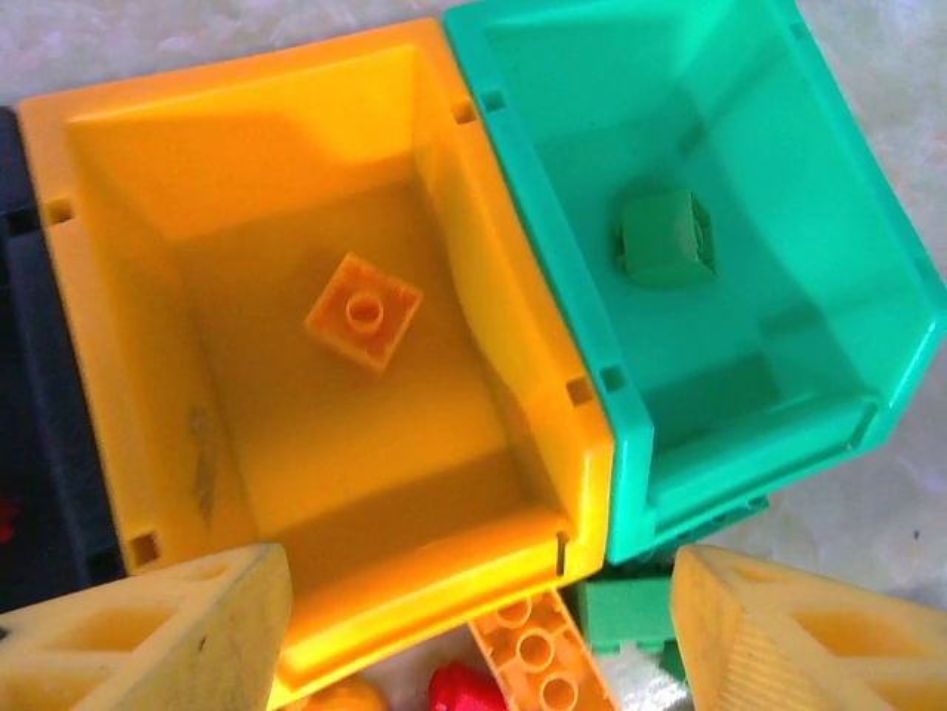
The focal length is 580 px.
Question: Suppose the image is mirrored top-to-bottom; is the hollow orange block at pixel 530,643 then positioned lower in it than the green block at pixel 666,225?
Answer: no

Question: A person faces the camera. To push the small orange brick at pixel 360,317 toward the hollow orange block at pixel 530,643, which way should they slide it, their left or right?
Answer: left

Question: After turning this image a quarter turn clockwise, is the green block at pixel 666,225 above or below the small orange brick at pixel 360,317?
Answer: below

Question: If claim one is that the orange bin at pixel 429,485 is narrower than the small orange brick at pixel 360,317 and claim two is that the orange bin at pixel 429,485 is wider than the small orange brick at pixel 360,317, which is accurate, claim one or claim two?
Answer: claim two

